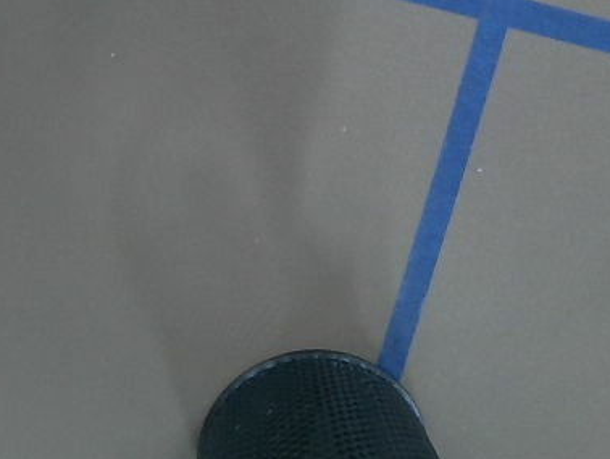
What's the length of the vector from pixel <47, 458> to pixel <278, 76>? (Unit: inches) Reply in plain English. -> It's about 6.2 inches.
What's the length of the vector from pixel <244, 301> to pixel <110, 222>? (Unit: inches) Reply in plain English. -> It's about 2.1 inches.
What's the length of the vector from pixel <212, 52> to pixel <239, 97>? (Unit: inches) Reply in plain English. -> It's about 0.7 inches.
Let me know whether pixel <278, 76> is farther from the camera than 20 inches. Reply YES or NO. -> NO
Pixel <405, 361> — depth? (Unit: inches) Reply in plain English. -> Roughly 10.6 inches.
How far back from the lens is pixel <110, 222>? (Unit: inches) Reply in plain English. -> The camera is 9.7 inches from pixel <110, 222>.
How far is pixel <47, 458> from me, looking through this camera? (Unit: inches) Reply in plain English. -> Pixel <47, 458> sits about 10.4 inches away.
